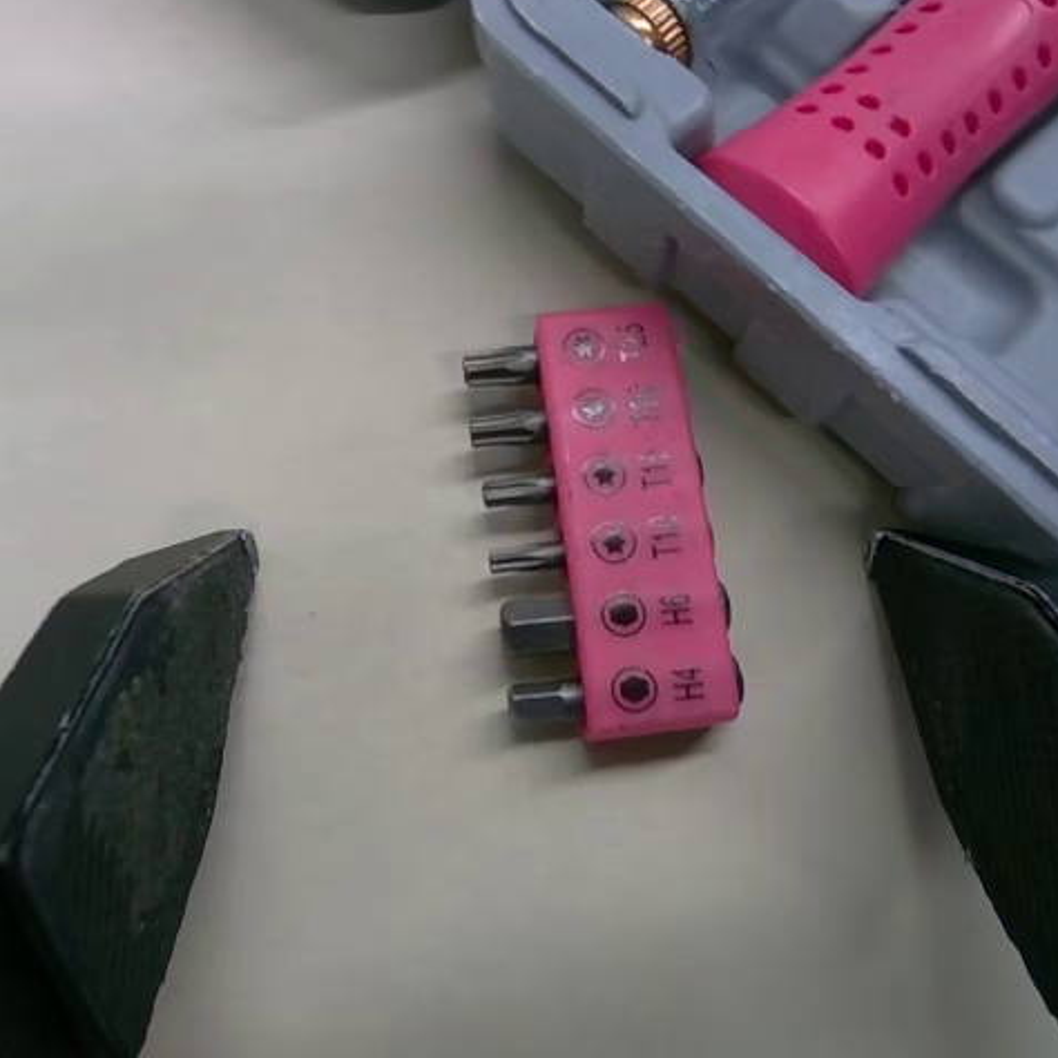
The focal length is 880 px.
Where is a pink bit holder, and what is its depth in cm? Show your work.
Pixel: (646, 612)
Opposite edges: (572, 314), (632, 736)
Span in the image = √((632 − 572)² + (736 − 314)²) = 426 px
Actual span ≈ 4.7 cm
Distance from the camera = focal length × actual span / span in the image = 880 × 4.7 / 426 = 9.7 cm
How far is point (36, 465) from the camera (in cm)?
11.2
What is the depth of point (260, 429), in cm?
11.2
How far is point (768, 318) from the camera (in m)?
0.09
